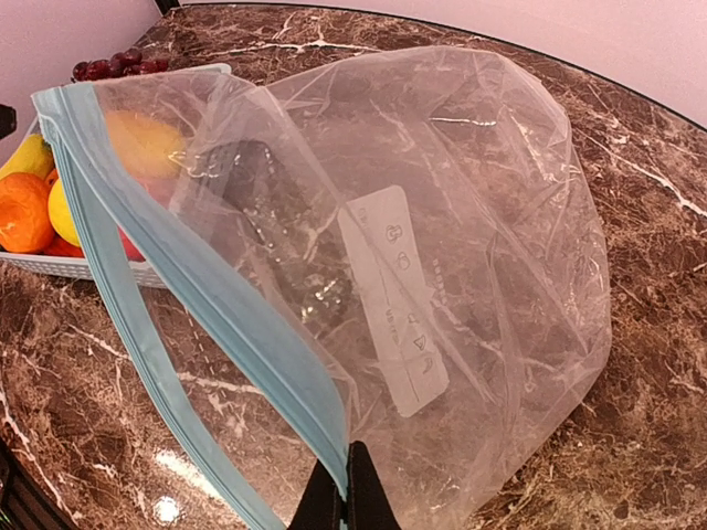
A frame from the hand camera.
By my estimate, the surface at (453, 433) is 253 mm from the camera.
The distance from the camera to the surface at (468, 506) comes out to 231 mm.
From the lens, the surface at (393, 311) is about 291 mm away.
